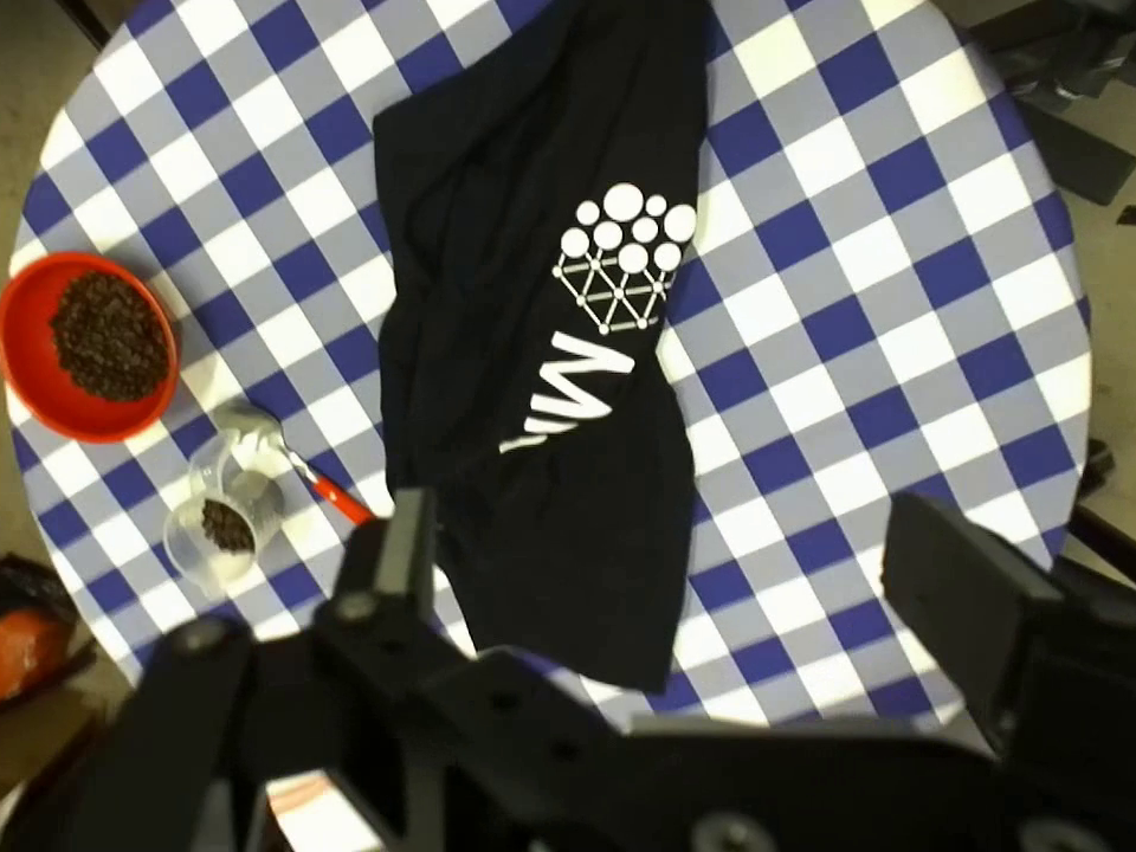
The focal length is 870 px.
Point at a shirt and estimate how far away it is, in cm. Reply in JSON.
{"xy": [554, 543], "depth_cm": 75.0}
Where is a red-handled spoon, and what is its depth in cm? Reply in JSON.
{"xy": [340, 497], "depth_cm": 78.4}
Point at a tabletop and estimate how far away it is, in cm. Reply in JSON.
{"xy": [825, 451], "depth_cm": 70.5}
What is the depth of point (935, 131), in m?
0.626
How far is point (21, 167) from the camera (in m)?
1.574
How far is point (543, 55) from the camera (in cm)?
63.4
